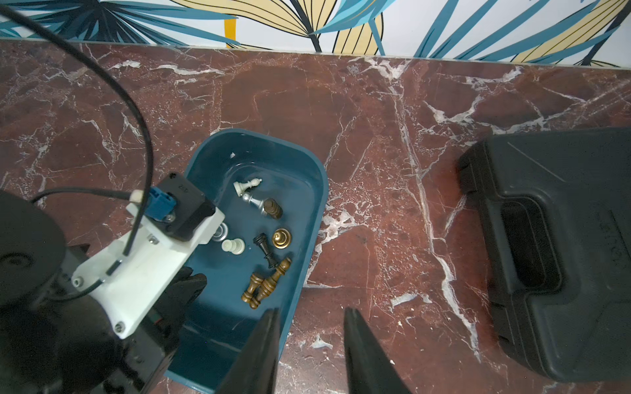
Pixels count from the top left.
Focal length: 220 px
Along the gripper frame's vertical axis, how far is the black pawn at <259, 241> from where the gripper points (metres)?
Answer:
Move 0.089 metres down.
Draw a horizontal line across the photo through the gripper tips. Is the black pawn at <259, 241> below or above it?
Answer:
In the photo, the black pawn at <259, 241> is above the gripper tips.
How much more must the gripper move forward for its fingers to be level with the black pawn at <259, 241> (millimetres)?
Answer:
I'd say 164 millimetres.
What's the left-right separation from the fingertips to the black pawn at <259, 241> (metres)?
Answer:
I'd say 0.065 metres left.
